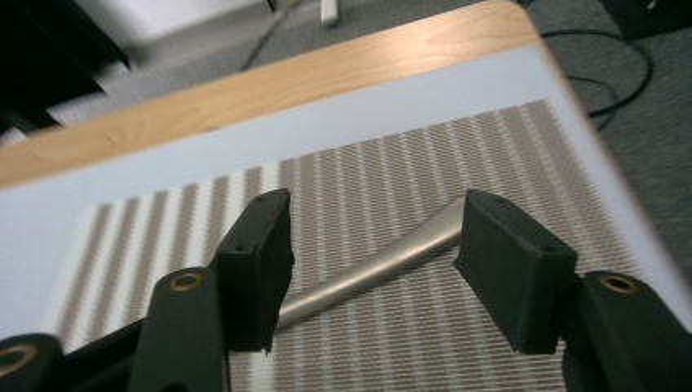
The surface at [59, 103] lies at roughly 1260 mm from the camera.
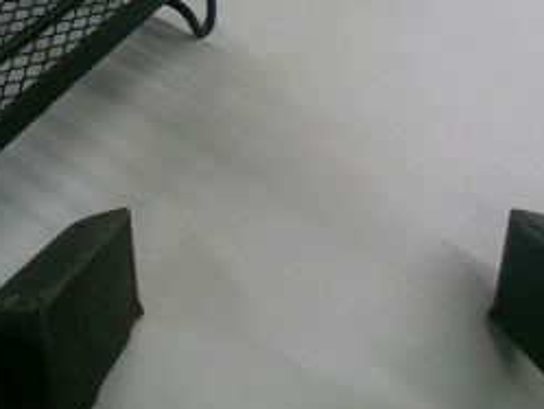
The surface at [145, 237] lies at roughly 114 mm from the camera.
